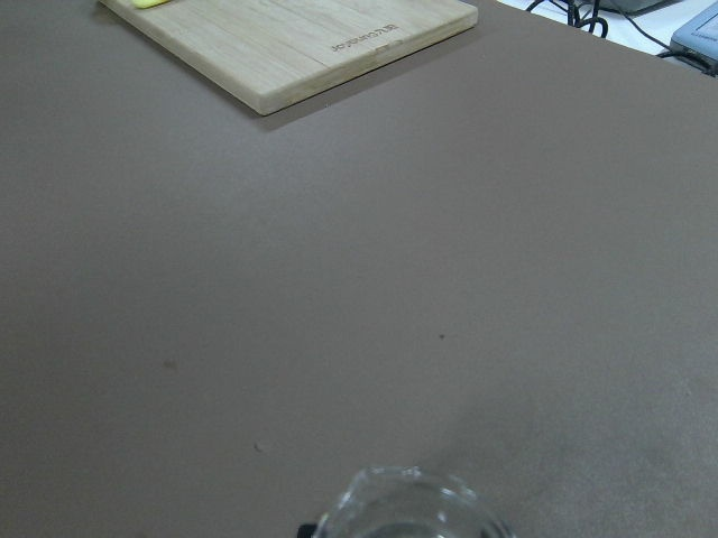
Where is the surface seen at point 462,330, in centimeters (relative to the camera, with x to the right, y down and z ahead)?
(4.9, 3.0, 24.7)

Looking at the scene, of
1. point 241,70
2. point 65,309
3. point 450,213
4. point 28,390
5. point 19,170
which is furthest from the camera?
point 241,70

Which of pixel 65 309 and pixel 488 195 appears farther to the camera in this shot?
pixel 488 195

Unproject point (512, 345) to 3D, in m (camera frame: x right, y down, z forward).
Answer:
(0.070, 0.036, 0.241)

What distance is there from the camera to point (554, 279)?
0.27 metres

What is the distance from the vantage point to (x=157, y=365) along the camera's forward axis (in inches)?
9.31

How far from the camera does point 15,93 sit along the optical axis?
0.42 meters

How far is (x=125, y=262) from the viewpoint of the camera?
11.12 inches

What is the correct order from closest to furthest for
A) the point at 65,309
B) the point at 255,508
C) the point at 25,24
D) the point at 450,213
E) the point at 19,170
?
1. the point at 255,508
2. the point at 65,309
3. the point at 450,213
4. the point at 19,170
5. the point at 25,24

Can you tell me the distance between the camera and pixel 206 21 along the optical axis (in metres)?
0.47

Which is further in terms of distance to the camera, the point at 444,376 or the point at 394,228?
the point at 394,228

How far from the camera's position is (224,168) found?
0.34 metres

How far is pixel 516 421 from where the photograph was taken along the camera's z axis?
21.4 cm

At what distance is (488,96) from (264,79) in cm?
17.1

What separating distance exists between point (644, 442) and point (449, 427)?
77 mm

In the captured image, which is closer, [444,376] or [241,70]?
[444,376]

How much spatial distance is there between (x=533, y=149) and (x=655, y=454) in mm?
210

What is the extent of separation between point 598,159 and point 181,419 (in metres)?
0.29

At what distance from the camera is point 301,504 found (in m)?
0.19

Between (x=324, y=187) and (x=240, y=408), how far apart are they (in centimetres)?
15.4

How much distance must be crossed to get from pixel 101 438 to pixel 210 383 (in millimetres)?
47

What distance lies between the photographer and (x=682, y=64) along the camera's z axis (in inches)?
25.41

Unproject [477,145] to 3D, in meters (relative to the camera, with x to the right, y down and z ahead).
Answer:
(0.080, -0.083, 0.353)
